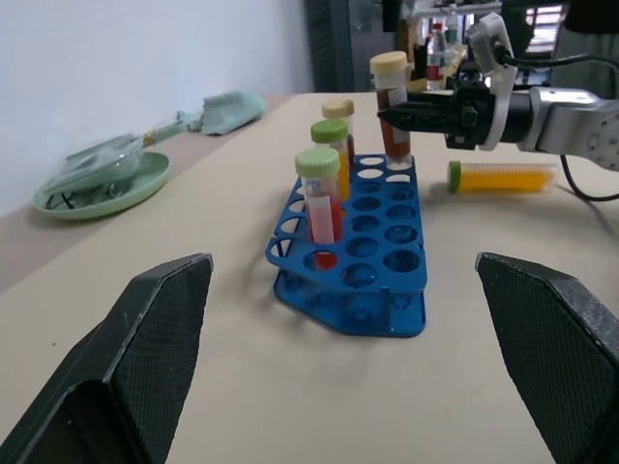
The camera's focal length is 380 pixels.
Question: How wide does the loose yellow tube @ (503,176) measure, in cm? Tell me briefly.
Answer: The breadth of the loose yellow tube @ (503,176) is about 3.4 cm.

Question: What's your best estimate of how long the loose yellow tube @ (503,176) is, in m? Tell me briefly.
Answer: The span of the loose yellow tube @ (503,176) along its longest direction is 0.114 m.

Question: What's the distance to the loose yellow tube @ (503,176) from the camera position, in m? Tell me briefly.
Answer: The camera is separated from the loose yellow tube @ (503,176) by 0.426 m.

